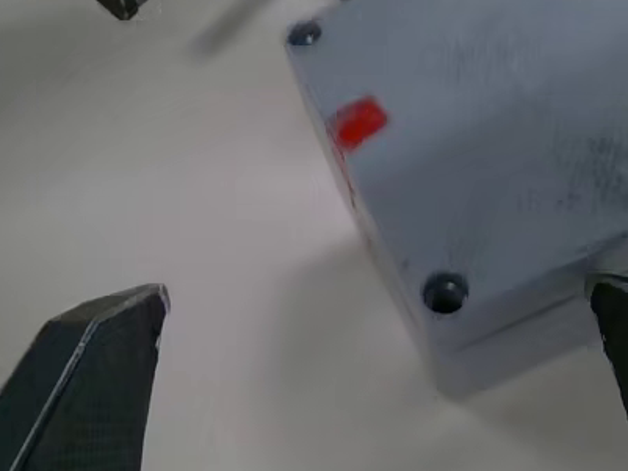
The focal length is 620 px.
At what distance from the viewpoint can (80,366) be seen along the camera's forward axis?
70 millimetres

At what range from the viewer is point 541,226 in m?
0.10

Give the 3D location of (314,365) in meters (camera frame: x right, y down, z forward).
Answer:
(0.000, 0.032, 0.151)

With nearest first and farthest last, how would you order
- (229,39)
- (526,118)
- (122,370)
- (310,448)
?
(122,370)
(526,118)
(310,448)
(229,39)

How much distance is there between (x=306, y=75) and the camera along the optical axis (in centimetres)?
12.0

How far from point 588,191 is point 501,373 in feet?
0.16

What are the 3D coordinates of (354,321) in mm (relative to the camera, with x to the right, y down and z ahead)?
(11, 22, 155)

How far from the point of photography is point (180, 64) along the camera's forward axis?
21.5 cm

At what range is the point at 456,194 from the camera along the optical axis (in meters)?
0.10

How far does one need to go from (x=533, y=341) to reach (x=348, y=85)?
6.2 cm

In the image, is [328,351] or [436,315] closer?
[436,315]

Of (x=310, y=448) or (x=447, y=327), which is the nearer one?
(x=447, y=327)

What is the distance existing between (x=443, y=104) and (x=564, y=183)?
26 millimetres

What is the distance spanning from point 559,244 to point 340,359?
0.229ft

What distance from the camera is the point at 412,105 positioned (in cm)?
11.3

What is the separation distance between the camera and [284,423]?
0.14 m

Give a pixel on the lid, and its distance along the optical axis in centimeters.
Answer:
(547,130), 10.6 centimeters

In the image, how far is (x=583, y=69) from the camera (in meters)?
0.11
